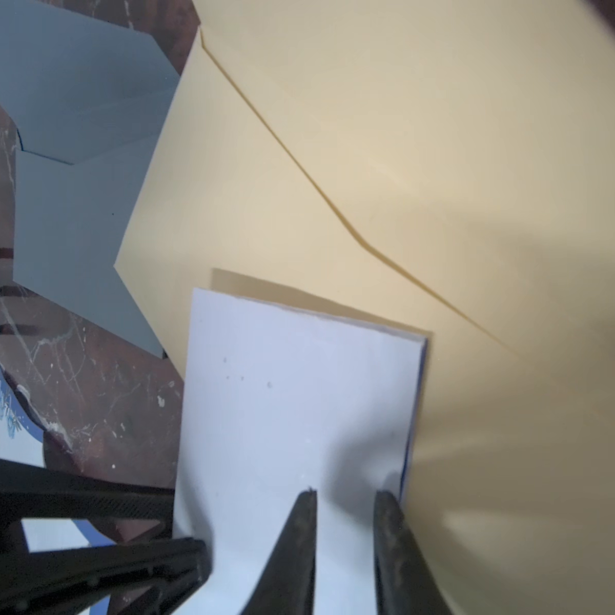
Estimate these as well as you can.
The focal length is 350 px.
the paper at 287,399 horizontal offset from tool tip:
left 18 mm
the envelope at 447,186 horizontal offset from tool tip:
right 24 mm
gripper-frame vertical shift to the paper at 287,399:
up 18 mm
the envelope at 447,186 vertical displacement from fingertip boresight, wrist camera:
up 75 mm
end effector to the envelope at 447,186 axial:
25 mm
